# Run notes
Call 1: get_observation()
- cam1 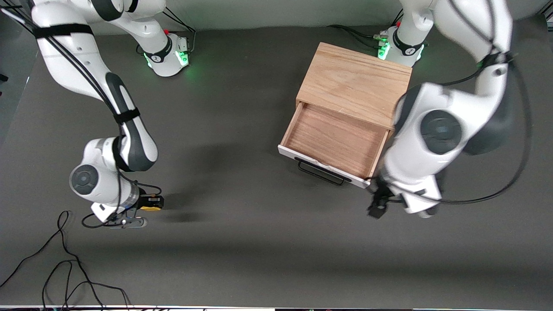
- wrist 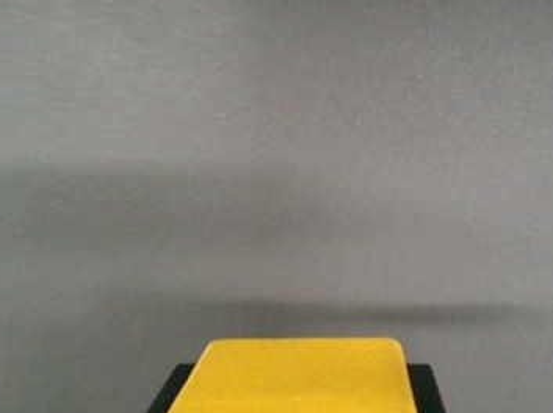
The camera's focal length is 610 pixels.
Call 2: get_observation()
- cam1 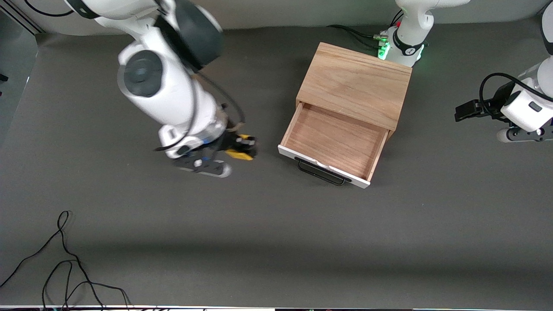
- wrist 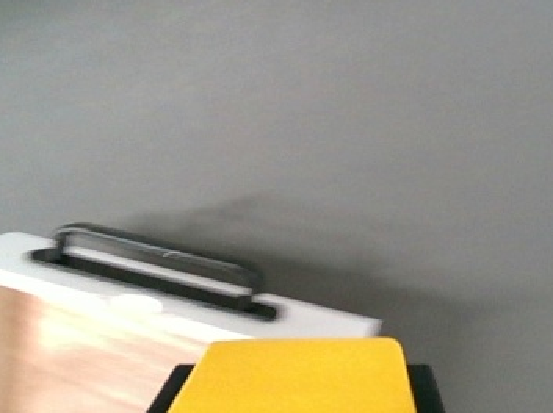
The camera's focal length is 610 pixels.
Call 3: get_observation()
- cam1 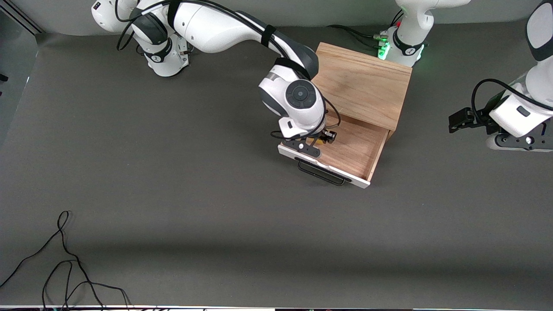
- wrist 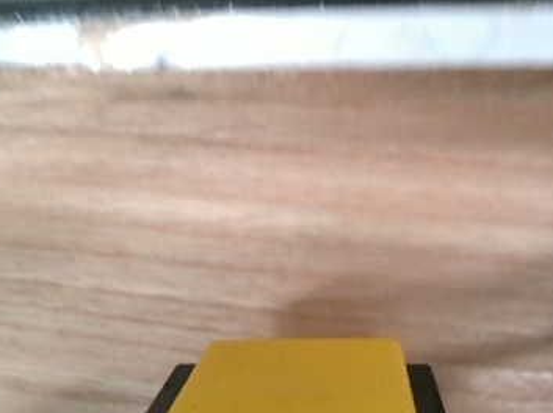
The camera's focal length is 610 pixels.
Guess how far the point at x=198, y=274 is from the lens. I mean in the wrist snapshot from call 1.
23.6cm
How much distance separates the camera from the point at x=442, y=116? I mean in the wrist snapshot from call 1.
21.8cm
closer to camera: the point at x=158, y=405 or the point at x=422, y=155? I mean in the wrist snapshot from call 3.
The point at x=158, y=405
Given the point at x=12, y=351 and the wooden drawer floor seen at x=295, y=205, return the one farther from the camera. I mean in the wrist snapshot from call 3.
The point at x=12, y=351
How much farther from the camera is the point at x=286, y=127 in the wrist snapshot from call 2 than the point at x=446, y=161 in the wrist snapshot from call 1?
30.4cm
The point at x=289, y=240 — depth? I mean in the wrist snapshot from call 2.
55.3cm
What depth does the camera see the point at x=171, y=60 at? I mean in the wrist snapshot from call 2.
54.1cm
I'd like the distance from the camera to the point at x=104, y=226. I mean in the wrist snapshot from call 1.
23.5cm
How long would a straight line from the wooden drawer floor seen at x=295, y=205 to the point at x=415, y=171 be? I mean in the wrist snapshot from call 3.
3.6cm
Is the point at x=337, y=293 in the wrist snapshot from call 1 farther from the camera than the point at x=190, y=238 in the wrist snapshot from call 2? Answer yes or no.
No
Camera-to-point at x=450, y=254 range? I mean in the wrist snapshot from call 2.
51.1cm
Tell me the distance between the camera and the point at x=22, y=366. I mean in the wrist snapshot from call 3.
21.0cm
